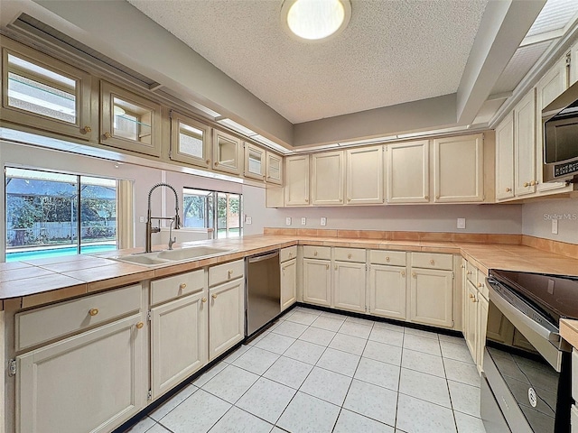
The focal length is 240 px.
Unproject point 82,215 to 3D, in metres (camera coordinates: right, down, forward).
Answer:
(-4.62, -0.03, 5.44)

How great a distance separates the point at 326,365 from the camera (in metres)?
2.02

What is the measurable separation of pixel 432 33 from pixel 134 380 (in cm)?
284

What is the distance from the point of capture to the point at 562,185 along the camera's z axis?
4.70 feet

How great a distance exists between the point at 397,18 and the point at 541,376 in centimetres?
192

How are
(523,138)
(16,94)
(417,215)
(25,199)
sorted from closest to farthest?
1. (16,94)
2. (523,138)
3. (417,215)
4. (25,199)

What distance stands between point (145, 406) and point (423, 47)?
2.99 metres

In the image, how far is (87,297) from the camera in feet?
3.91

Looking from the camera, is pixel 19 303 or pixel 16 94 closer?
pixel 19 303

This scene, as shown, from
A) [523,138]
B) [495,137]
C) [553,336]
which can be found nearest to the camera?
[553,336]

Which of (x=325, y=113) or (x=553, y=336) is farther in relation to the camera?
(x=325, y=113)

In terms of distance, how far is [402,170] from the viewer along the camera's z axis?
2.98 metres

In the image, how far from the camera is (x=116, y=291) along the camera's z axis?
1311 mm

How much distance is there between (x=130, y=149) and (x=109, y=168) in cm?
457

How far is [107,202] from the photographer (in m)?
5.73

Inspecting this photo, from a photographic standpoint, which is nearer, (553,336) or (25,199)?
(553,336)

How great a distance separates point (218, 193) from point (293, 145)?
491 centimetres

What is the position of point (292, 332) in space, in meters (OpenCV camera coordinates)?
(0.03, 1.25, 2.61)

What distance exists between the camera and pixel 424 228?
3.10m

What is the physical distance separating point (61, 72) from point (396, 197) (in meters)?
3.14

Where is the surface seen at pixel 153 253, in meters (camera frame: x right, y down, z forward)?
(-1.17, 0.31, 2.08)

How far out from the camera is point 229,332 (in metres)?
2.13

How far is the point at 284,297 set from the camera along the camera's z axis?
298 centimetres
